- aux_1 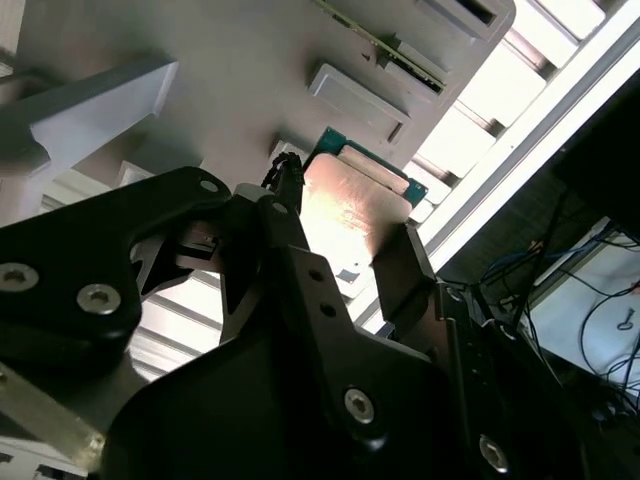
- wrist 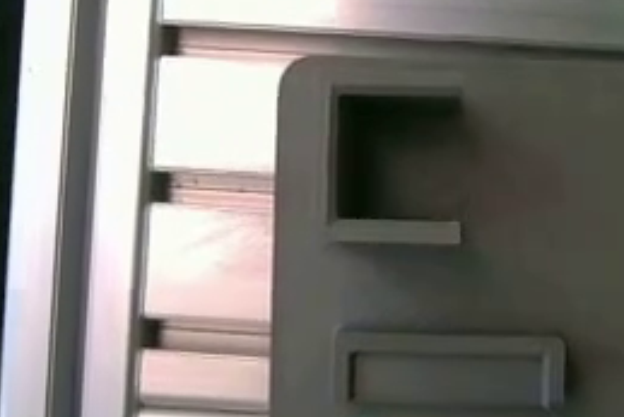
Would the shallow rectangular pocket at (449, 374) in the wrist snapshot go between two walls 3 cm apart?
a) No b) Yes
b

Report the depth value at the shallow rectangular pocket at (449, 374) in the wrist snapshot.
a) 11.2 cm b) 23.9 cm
b

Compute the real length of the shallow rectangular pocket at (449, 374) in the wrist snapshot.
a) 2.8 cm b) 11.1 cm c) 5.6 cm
c

